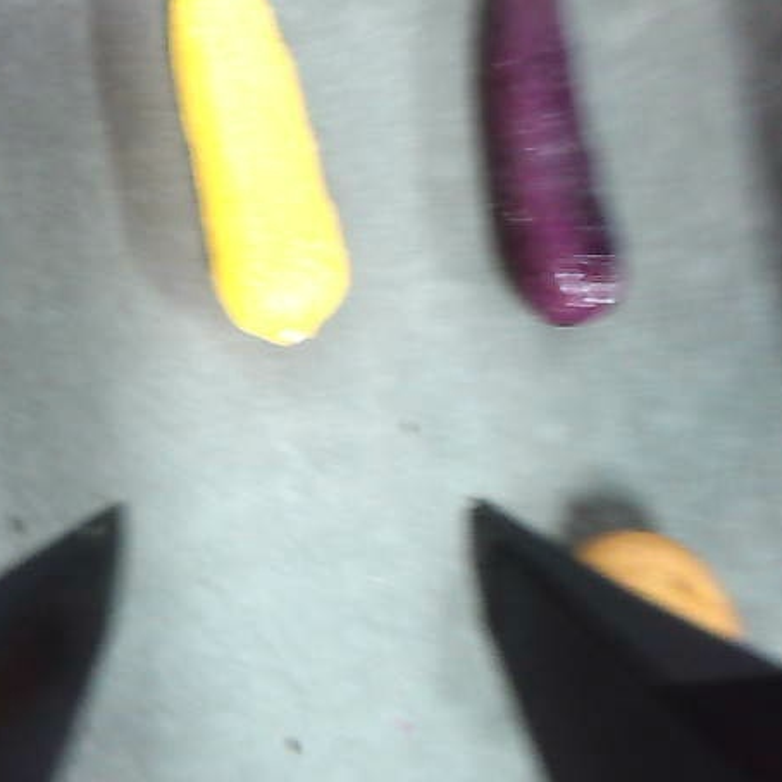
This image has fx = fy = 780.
For the fingers to line up with the corn seen at (x=254, y=152), the hand should shift 1.4 centimeters to the left.
For the fingertips to be even with the corn seen at (x=254, y=152), the arm must advance 15.7 centimeters.
